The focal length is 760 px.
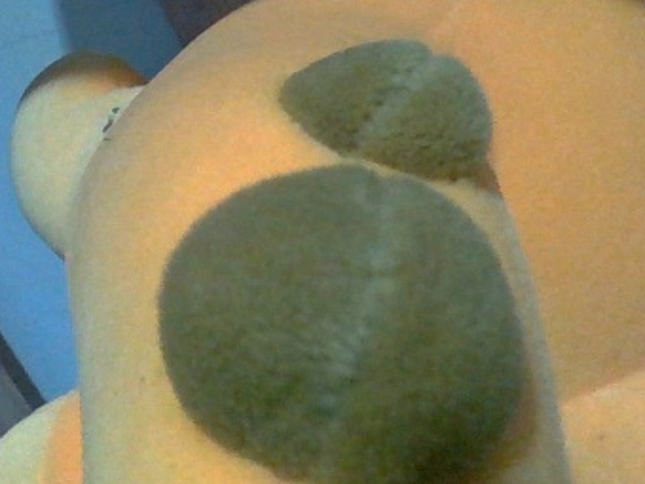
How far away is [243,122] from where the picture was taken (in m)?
0.071

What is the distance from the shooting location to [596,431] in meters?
0.098

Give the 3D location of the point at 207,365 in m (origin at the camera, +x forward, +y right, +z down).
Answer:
(0.058, -0.009, 0.009)

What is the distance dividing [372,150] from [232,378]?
0.022 metres

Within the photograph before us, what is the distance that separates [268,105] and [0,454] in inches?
2.74

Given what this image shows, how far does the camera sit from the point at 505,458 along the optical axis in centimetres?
6.4

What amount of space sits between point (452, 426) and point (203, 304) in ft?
0.068

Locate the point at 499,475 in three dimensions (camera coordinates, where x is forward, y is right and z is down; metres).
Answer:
(0.064, 0.014, 0.019)

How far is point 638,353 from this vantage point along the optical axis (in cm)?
10.7

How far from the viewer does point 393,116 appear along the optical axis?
0.065m

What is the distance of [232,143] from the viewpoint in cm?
6.9

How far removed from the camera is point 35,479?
10.4cm

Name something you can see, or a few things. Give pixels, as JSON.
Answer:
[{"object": "orange-yellow plush animal", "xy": [429, 302]}]

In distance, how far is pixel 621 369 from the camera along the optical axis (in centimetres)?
10.5
